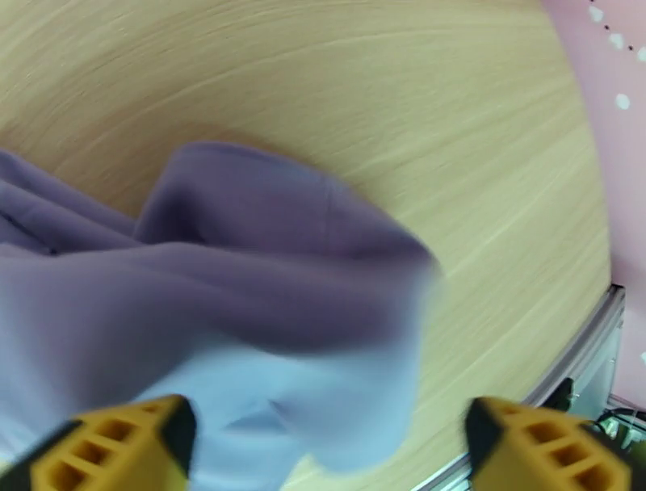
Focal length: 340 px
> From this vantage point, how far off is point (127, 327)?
4.9 in.
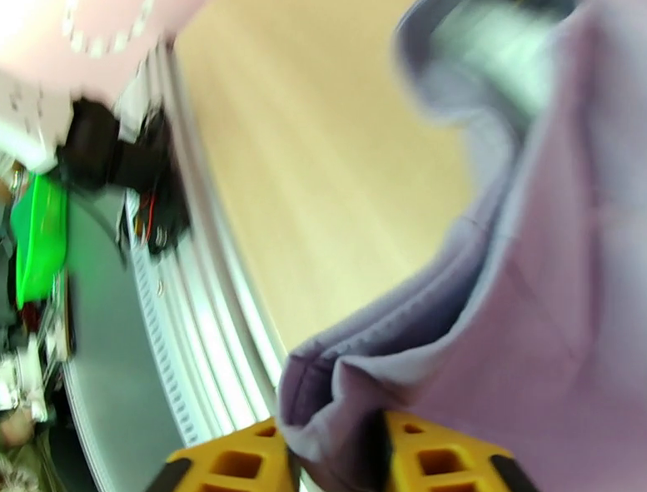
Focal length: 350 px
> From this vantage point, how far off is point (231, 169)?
11.5 in.
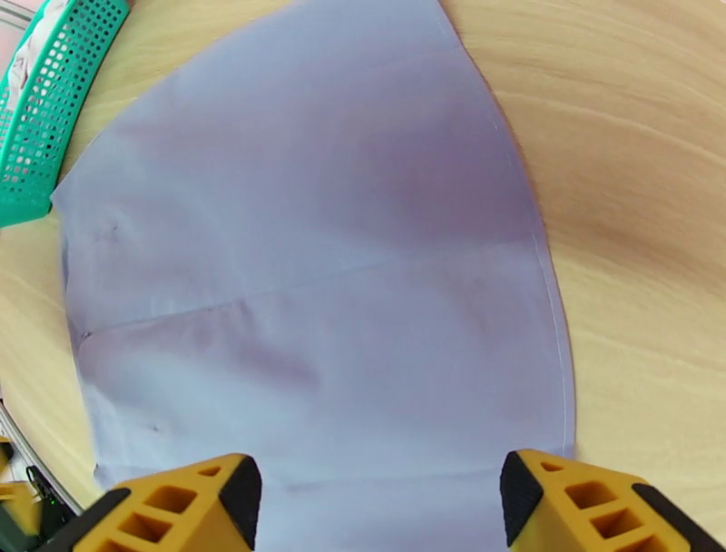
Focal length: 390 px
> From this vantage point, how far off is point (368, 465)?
8.3 in.
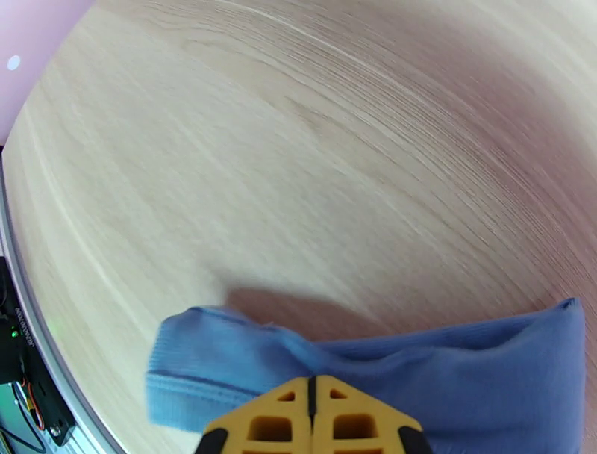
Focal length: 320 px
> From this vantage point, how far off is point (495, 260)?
4.5 in.
